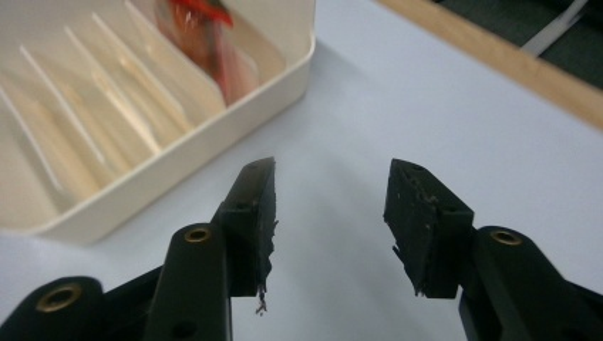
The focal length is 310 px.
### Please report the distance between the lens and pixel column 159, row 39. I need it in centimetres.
25.5 cm

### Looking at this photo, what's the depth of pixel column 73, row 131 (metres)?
0.244 m

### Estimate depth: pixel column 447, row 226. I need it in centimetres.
7.2 cm

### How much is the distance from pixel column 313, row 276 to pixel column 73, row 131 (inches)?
8.6 in

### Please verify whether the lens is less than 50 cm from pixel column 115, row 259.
yes

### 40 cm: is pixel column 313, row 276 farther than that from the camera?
no

